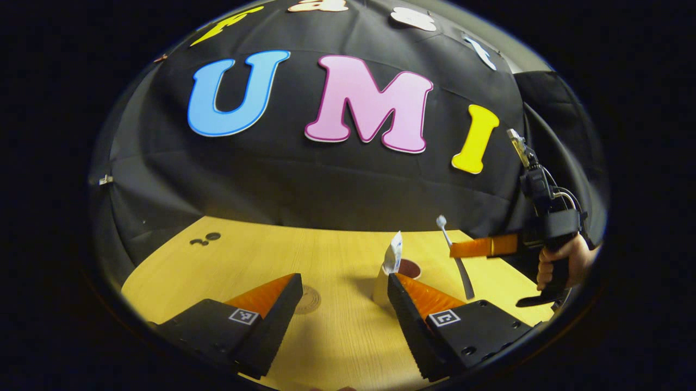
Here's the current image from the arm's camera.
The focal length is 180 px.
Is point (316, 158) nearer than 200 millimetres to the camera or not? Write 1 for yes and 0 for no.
0

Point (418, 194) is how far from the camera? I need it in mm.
556

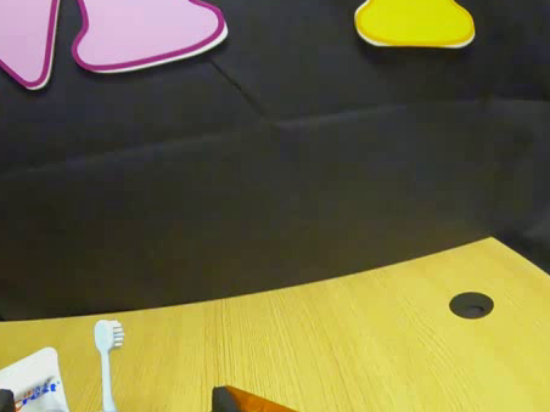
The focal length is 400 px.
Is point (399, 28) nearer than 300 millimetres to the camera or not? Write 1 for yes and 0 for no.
0

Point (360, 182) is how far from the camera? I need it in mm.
450

